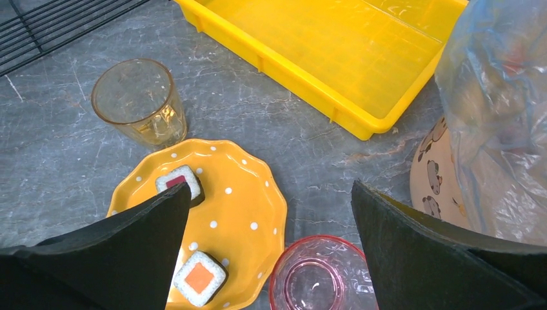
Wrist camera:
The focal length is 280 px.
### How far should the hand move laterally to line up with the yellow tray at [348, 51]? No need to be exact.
Right: 12 cm.

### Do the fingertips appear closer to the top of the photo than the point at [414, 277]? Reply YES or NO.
YES.

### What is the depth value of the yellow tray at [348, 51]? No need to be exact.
About 41 cm.

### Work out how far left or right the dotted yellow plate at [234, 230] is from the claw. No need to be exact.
Left: 4 cm.

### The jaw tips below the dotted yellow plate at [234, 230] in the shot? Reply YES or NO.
NO.

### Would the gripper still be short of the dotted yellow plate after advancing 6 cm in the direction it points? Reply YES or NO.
NO.

